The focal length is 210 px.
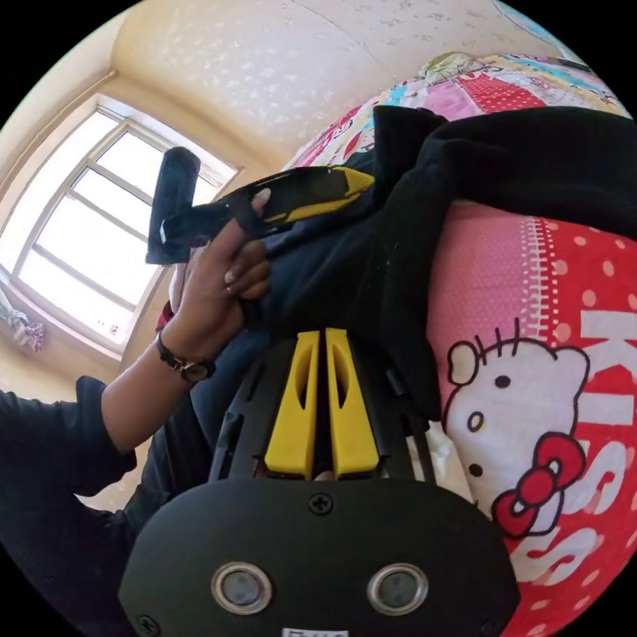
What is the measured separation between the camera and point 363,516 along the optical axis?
1.44 inches

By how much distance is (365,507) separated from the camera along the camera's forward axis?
0.038 metres

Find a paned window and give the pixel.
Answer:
(84, 246)

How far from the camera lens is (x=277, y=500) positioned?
0.132 feet

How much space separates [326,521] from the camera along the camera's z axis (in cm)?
3.6

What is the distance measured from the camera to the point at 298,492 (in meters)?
0.042

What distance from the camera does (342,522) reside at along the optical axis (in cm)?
3.6
